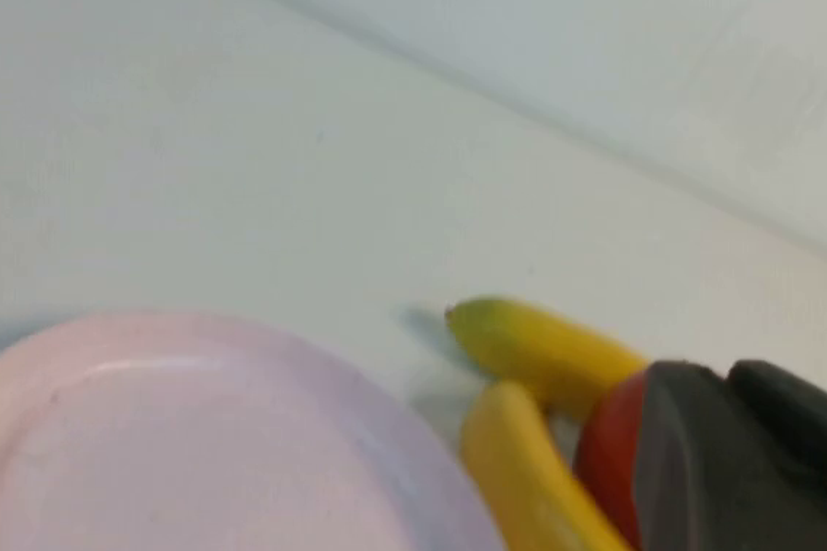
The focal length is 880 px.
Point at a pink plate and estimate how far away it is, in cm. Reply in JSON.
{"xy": [150, 445], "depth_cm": 29.3}
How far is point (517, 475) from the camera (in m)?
0.324
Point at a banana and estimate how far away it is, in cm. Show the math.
Pixel: (555, 529)
Opposite edges: (500, 527), (574, 478)
Size in the image = sqrt((574 - 500)^2 + (527 - 478)^2) = 89 px
Real size: about 3.2 cm
Distance = focal length * real size / size in the image = 880 * 3.2 / 89 = 31.6 cm
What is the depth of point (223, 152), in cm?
47.7
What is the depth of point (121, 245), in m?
0.374
